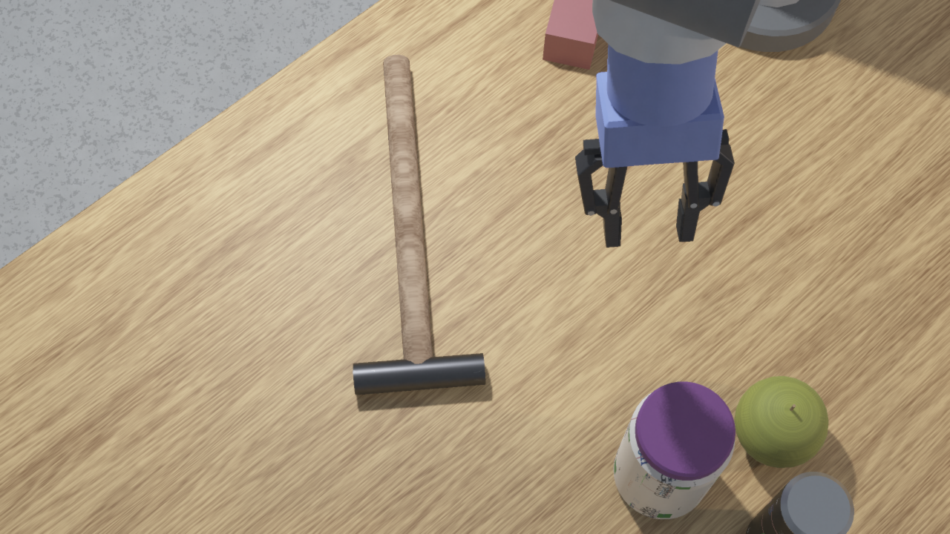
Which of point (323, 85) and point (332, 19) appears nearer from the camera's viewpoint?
point (323, 85)

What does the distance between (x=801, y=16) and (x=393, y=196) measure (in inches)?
16.56

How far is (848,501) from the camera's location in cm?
92.4

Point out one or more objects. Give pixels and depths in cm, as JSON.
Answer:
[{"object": "hammer", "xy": [410, 264], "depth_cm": 111.2}]

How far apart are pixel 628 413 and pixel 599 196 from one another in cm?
28.7

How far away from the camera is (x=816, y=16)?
1.206 metres

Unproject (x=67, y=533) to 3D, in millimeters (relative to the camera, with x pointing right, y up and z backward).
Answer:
(-330, -216, -1043)

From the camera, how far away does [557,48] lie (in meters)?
1.202

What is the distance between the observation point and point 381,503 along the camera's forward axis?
1.055m

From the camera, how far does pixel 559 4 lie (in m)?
1.198

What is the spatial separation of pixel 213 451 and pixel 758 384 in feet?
1.487

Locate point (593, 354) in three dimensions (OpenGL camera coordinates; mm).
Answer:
(102, -76, -1108)

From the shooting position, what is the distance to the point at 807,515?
91.9cm

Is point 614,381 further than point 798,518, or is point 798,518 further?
point 614,381

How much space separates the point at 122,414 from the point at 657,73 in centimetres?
58.1

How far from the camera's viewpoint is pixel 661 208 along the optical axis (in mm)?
1165

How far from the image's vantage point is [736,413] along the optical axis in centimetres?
105.0

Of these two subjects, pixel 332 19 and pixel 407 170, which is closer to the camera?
pixel 407 170
